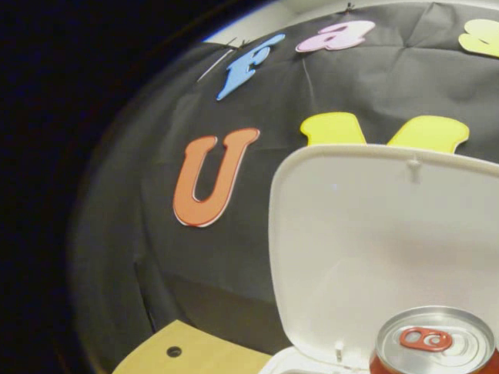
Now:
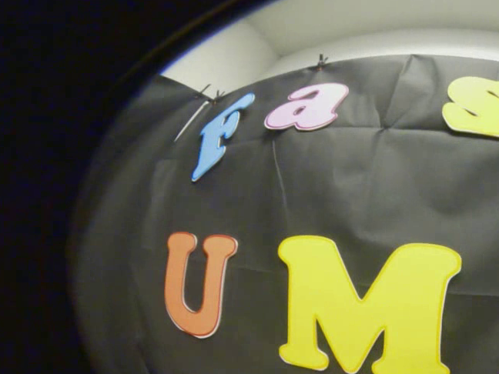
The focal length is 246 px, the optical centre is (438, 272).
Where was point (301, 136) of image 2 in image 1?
[331, 53]
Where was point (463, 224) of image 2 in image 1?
[473, 110]
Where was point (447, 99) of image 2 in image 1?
[464, 31]
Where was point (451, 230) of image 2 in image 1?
[462, 113]
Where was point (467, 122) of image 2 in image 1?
[480, 47]
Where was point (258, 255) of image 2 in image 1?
[278, 137]
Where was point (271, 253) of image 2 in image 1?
[292, 132]
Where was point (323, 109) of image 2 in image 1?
[351, 36]
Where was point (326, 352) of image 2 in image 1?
hidden
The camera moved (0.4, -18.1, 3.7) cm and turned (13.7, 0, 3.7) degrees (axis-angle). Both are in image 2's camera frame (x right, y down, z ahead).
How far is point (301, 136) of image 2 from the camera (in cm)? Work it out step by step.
Same point in image 1: (331, 53)
Lens distortion: too large to triangulate
Depth by eye ≈ 43.0 cm
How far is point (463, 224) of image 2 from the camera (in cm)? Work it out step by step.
Same point in image 1: (473, 110)
Lens distortion: too large to triangulate
Depth by eye ≈ 44.5 cm
